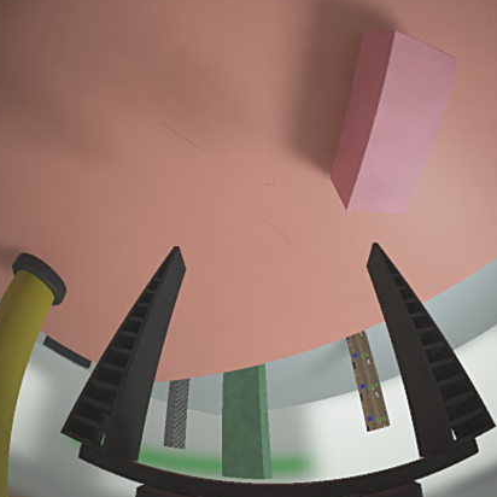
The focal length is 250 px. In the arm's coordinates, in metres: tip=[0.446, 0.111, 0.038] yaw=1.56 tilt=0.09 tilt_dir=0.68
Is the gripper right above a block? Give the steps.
Block: at (390, 121)
Where the gripper would land: (268, 183)
Offset right in the picture ~ 0.063 m
Offset up in the picture ~ 0.060 m
Picture right, in the arm's axes = (cos(yaw), sin(yaw)) = (cos(1.56), sin(1.56)) = (0.011, 1.000)
Picture up, in the arm's axes = (-sin(yaw), cos(yaw)) = (-1.000, 0.011)
Move = offset right * picture right + offset up * picture up = 0.063 * (0.011, 1.000) + 0.060 * (-1.000, 0.011) = (-0.059, 0.064) m
Goal = tip + move = (0.446, 0.111) + (-0.059, 0.064) = (0.387, 0.175) m
Distance to move = sqrt((-0.059)**2 + 0.064**2) = 0.087 m
Lined up (within 0.02 m)? 0.087 >= 0.02, so no
